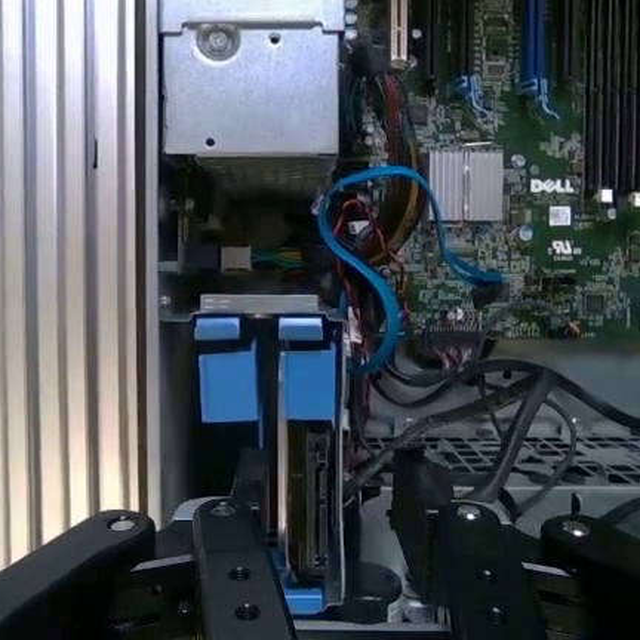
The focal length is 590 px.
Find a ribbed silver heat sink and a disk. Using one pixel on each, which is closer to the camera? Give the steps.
Ribbed silver heat sink: pixel (465, 184), depth ≈ 34.7 cm
Disk: pixel (311, 508), depth ≈ 22.6 cm
Compare the depths: 22.6 < 34.7
Answer: disk
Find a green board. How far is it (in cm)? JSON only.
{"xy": [581, 225], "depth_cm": 35.4}
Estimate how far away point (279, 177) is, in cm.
25.9
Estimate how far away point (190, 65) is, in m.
0.206
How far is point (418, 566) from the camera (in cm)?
12.5
